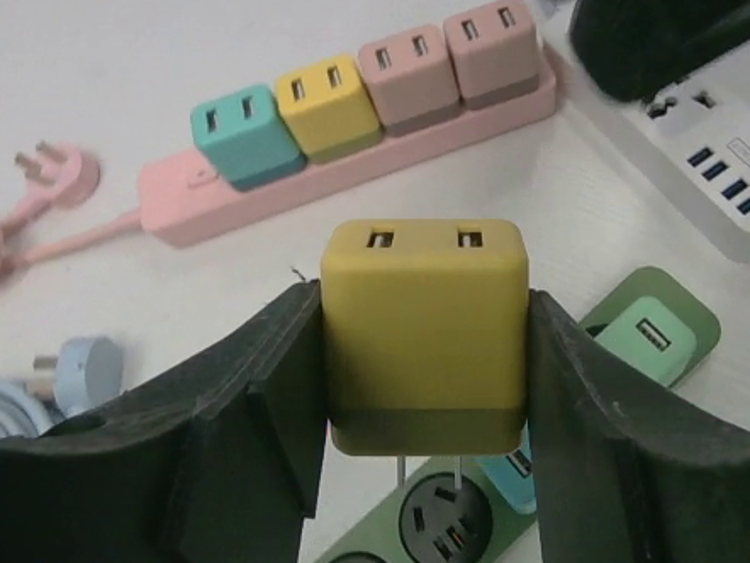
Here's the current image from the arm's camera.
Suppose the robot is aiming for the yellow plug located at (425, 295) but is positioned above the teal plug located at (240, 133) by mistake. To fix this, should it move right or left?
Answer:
right
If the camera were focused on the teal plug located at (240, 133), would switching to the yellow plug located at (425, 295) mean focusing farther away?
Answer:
no
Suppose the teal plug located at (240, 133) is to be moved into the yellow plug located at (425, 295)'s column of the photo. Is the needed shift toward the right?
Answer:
yes
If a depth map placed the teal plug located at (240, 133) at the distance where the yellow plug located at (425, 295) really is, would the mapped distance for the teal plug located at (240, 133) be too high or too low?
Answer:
too low
